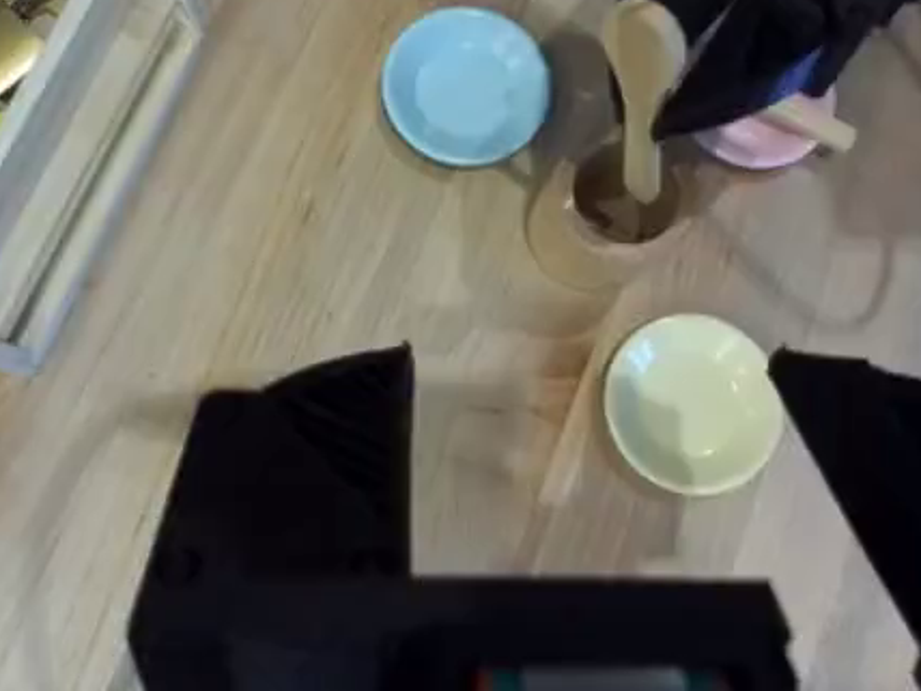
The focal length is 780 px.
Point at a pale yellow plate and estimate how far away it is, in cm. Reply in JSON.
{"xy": [693, 403], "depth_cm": 35.3}
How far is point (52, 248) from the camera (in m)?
0.34
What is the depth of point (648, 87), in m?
0.24
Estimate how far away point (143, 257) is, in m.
0.35
